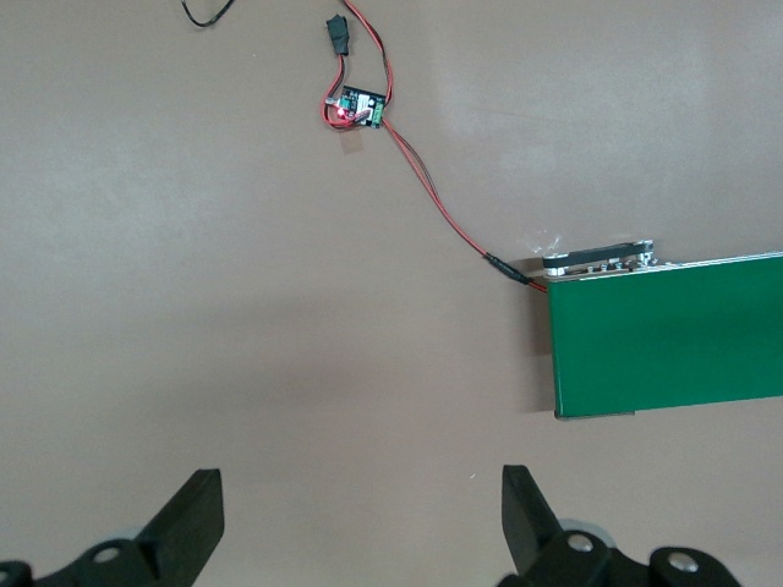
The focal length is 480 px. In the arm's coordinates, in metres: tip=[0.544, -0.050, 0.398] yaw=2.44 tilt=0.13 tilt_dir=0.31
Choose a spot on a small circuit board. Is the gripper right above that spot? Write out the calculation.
Small circuit board: pixel (360, 104)
Spot straight below the gripper: (411, 282)
Gap right in the image ≈ -0.053 m
Gap up in the image ≈ 0.200 m
Image right, in the arm's axes = (cos(yaw), sin(yaw)) = (cos(2.44), sin(2.44)) = (-0.764, 0.645)
Image up, in the arm's axes = (-sin(yaw), cos(yaw)) = (-0.645, -0.764)
Move = gap right × image right + gap up × image up = -0.053 × (-0.764, 0.645) + 0.200 × (-0.645, -0.764) = (-0.089, -0.187) m
Goal = tip + move = (0.544, -0.050) + (-0.089, -0.187) = (0.455, -0.237) m
Length of the move = √((-0.089)² + (-0.187)²) = 0.207 m
Lined up (within 0.02 m)? 0.207 ≥ 0.02, so no
